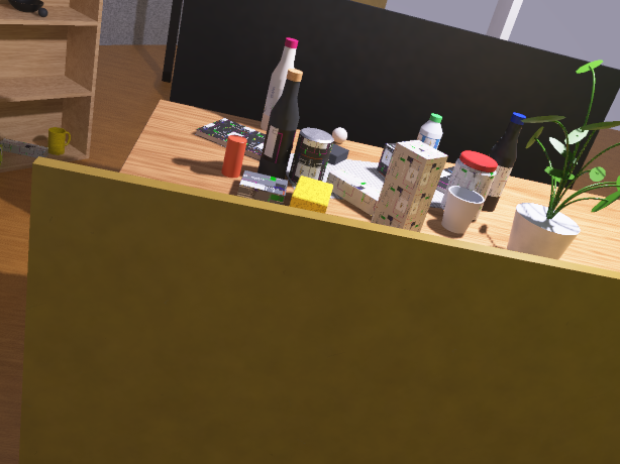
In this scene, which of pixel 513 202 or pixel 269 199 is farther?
pixel 513 202

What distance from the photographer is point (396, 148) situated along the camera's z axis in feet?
3.743

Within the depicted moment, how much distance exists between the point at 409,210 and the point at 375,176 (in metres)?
0.363

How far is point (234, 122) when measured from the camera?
154.6cm

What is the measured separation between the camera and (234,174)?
129.2 cm

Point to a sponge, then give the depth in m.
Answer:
[311,195], 1.216 m

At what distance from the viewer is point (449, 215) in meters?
1.314

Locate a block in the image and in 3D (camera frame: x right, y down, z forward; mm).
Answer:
[337,154], at (66, -183, 1489)

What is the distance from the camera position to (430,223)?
4.389 ft

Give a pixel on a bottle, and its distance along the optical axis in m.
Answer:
[282, 129], 1.278 m

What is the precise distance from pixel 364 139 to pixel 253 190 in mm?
871

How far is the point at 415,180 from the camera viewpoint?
44.21 inches

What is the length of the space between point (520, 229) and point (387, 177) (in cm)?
27.8

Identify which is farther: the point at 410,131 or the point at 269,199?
the point at 410,131

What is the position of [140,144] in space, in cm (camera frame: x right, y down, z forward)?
(-35.7, -18.4, 132.9)

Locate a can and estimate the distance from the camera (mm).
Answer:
[311, 154], 1301 mm

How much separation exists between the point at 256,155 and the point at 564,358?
800mm

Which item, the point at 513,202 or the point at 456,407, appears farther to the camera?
the point at 513,202

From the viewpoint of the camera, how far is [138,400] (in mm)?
857

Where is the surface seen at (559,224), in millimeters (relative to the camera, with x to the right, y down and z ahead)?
(478, -15, 1200)

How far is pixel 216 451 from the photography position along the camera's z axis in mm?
909
